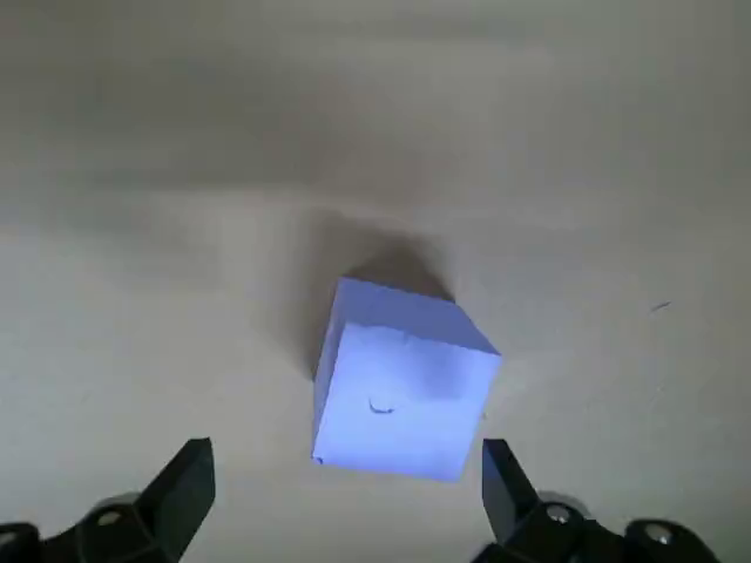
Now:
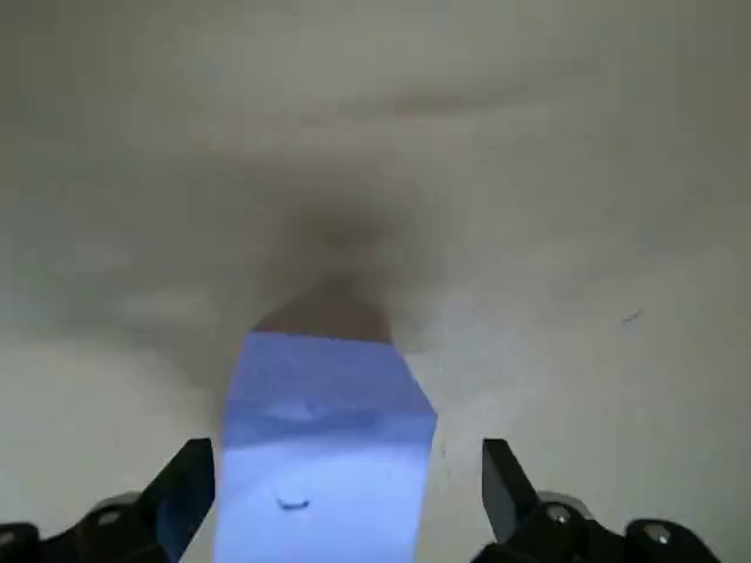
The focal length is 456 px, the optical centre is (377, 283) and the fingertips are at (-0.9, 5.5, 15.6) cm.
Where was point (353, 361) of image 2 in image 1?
[426, 312]
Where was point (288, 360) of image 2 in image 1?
[377, 300]
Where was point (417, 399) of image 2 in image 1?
[482, 342]
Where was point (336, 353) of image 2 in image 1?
[410, 305]
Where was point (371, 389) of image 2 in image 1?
[447, 333]
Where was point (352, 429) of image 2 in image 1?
[430, 357]
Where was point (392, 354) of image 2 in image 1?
[456, 309]
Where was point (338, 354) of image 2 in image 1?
[412, 306]
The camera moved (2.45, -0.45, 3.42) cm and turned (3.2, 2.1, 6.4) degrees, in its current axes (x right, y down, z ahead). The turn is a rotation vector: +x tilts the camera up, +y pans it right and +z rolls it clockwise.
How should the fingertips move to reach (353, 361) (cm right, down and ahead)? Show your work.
In image 1: (426, 312)
Lens distortion: small
Without the rotation = (426, 312) rotated by (-3.2, -2.1, -6.4) degrees = (414, 333)
Disparity in x = 414 - 353 = 61 px
Pixels from centre = 414 - 377 = 37 px
Depth = (focal length * move right - pixels from centre * move ahead) / disparity = (456 * 2.45 - 37 * 3.42) / 61 = (1117.2 - 126.54) / 61 = 990.66 / 61 = 16.2 cm
Right of the camera = (x - centre x) * depth / focal length = (353 - 377) * 16.2 / 456 = -0.9 cm
Down from the camera = (y - centre y) * depth / focal length = (361 - 283) * 16.2 / 456 = 2.8 cm
Offset = (right, down, depth) - fingertips = (-0.9, 2.8, 16.2) - (-0.9, 5.5, 15.6) = (0.0, -2.7, 0.6) cm
If I closed now, would that point be between the fingertips? no
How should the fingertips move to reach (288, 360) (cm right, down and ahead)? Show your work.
In image 1: (377, 300)
Lens distortion: small
Without the rotation = (377, 300) rotated by (-3.2, -2.1, -6.4) degrees = (364, 326)
Disparity in x = 364 - 288 = 76 px
Pixels from centre = 364 - 377 = -13 px
Depth = (focal length * move right - pixels from centre * move ahead) / disparity = (456 * 2.45 - (-13) * 3.42) / 76 = (1117.2 - (-44.46)) / 76 = 1161.66 / 76 = 15.3 cm
Right of the camera = (x - centre x) * depth / focal length = (288 - 377) * 15.3 / 456 = -3.0 cm
Down from the camera = (y - centre y) * depth / focal length = (360 - 283) * 15.3 / 456 = 2.6 cm
Offset = (right, down, depth) - fingertips = (-3.0, 2.6, 15.3) - (-0.9, 5.5, 15.6) = (-2.1, -2.9, -0.3) cm
If I closed now, would that point be between the fingertips? no
